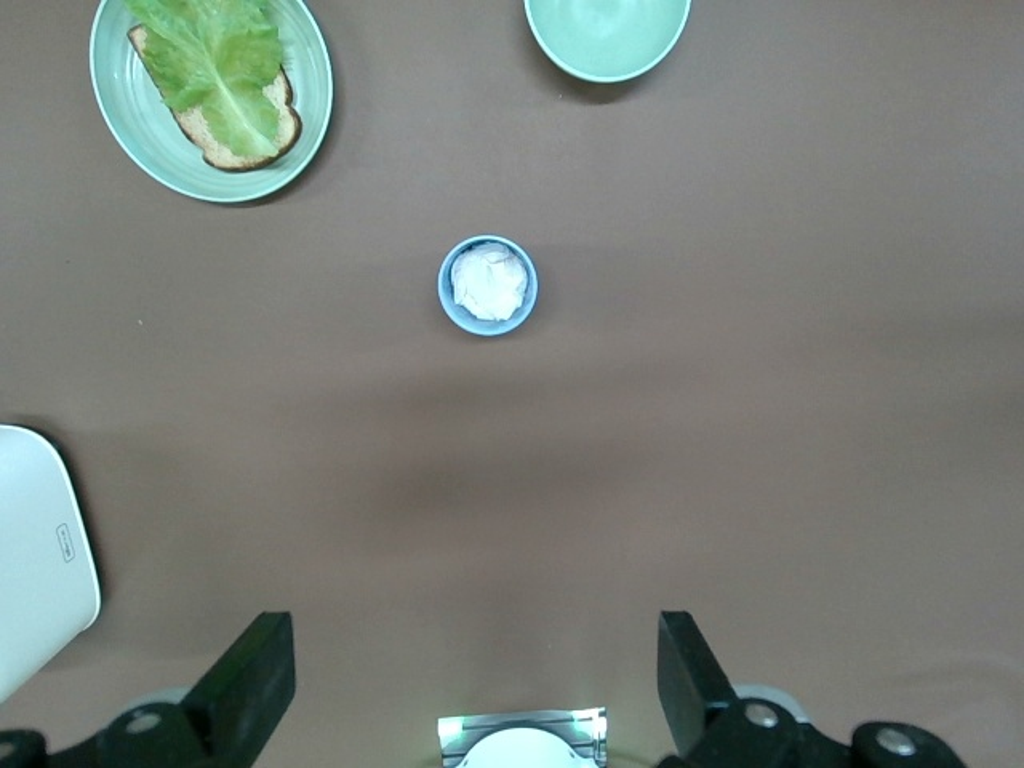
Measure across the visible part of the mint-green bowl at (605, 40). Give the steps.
Real size ~ 11.3 cm
Edges: (538, 41), (676, 41)
Size in pixels = 676 - 538 = 138 px
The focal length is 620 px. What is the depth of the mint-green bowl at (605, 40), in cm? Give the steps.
Distance from the camera = focal length * real size / size in pixels = 620 * 11.3 / 138 = 50.8 cm
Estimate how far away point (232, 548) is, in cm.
65.1
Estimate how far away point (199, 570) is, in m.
0.66
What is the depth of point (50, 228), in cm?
56.4
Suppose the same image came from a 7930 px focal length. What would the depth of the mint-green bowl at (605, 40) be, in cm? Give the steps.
Distance from the camera = focal length * real size / size in pixels = 7930 * 11.3 / 138 = 649.3 cm
